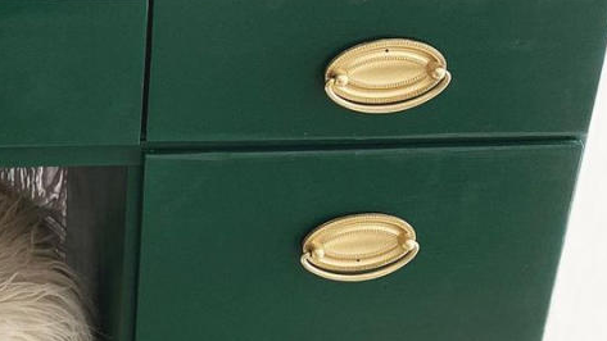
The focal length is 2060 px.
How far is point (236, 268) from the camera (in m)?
1.81
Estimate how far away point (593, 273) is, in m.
2.44
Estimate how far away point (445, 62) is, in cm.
173.6
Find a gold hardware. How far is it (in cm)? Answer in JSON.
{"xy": [388, 76], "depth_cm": 174.1}
